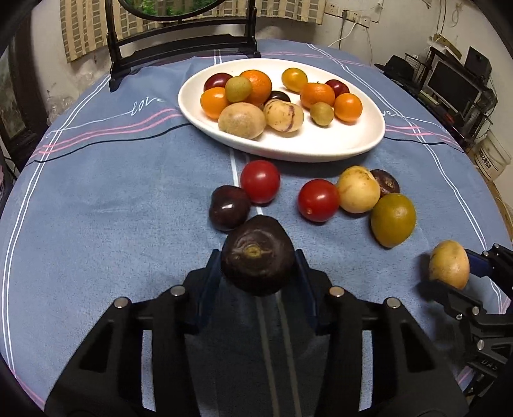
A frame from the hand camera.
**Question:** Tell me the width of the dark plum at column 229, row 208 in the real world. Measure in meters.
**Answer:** approximately 0.026 meters

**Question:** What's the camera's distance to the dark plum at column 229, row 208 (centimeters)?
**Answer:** approximately 12.4 centimeters

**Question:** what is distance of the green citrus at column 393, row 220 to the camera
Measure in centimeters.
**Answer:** approximately 11.6 centimeters

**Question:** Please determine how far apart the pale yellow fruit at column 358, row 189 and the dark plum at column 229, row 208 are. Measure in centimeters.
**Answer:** approximately 9.2 centimeters

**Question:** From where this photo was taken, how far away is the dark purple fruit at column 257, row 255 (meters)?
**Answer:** approximately 0.106 meters

